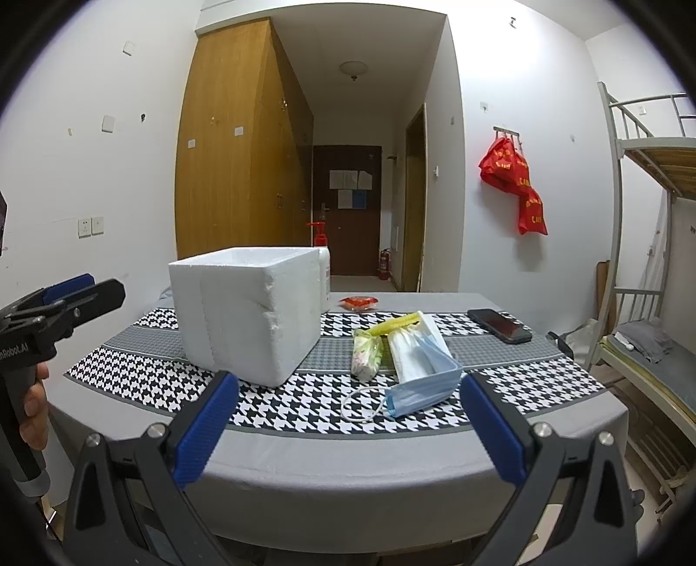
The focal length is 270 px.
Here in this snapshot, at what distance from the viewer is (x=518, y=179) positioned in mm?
1195

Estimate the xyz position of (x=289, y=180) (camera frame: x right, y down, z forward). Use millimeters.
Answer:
(-584, -1156, 2441)

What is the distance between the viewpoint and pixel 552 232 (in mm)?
1391

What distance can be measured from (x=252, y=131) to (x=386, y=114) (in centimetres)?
295.7

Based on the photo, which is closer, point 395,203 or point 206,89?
point 206,89

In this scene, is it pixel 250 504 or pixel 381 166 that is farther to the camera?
pixel 381 166

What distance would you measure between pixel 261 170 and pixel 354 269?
2723 mm

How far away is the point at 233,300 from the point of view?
0.985 ft

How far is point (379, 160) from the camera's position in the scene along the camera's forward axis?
3.687 meters

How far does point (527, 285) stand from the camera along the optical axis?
59.11 inches

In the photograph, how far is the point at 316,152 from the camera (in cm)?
366.7

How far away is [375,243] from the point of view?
4.080 meters

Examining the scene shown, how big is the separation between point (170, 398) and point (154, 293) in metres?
1.432

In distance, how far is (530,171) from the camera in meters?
1.281

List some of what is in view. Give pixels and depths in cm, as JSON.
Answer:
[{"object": "yellow strip", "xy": [393, 324], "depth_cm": 39.3}, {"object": "dark phone", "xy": [500, 325], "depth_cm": 49.3}, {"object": "small floral pouch", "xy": [367, 352], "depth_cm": 36.9}, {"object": "table", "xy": [330, 461], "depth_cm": 22.0}, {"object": "small red packet", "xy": [359, 302], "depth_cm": 60.3}, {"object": "blue face mask", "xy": [428, 383], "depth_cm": 28.4}]

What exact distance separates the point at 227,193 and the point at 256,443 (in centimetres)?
160.9

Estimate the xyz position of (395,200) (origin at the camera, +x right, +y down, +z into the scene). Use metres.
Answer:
(0.663, -1.356, 3.547)

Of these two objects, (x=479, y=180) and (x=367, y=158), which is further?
(x=367, y=158)
